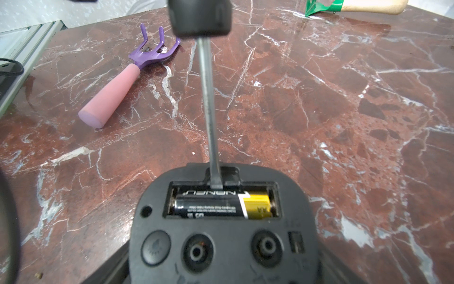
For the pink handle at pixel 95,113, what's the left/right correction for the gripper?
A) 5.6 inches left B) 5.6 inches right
A
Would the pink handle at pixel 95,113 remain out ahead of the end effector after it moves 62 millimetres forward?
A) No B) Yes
B
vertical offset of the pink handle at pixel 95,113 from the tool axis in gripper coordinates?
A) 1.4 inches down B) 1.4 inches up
B
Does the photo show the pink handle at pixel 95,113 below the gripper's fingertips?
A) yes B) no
B
